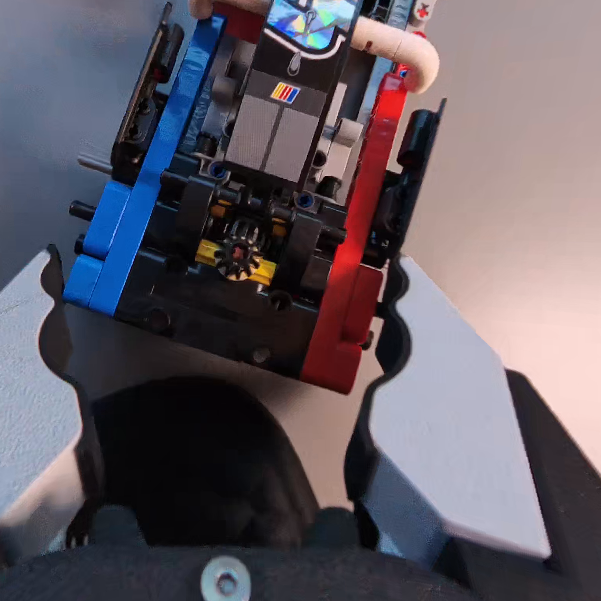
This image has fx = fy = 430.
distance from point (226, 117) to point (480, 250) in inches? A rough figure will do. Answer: It comes to 5 inches.
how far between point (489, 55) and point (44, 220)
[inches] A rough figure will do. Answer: That's roughly 8 inches.
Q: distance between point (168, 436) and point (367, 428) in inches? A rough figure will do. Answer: Around 4 inches.
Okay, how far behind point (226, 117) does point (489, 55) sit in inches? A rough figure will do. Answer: Point (489, 55) is 3 inches farther back.
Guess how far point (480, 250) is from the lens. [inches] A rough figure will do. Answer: I'd estimate 8 inches.
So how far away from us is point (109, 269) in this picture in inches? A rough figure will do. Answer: Close to 5 inches.
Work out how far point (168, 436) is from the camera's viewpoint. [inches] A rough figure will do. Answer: 6 inches, roughly.
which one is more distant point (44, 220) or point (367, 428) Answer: I'd go with point (44, 220).
